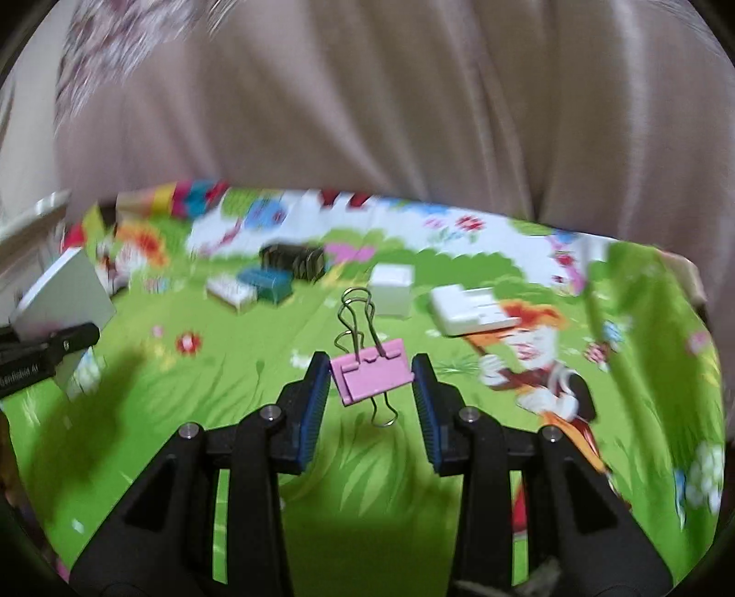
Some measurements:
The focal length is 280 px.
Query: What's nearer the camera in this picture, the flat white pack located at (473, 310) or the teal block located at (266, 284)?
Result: Closer: the flat white pack
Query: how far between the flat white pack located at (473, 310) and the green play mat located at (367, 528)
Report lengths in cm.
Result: It comes to 21 cm.
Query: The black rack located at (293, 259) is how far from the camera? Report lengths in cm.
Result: It's about 34 cm away.
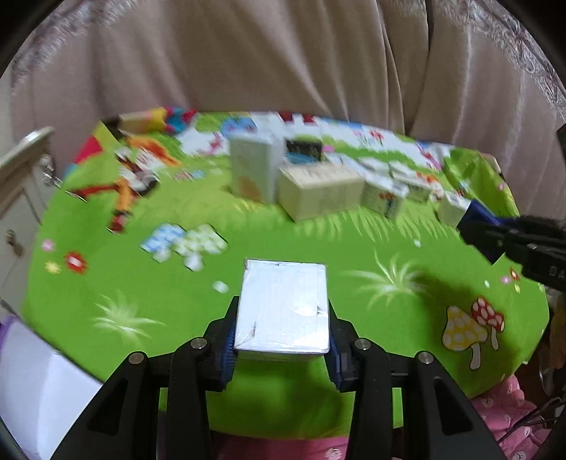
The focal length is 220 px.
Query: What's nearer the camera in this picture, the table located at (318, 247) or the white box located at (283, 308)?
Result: Closer: the white box
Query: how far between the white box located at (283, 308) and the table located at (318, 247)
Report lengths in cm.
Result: It comes to 14 cm.
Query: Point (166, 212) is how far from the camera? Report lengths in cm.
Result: It's about 27 cm away.
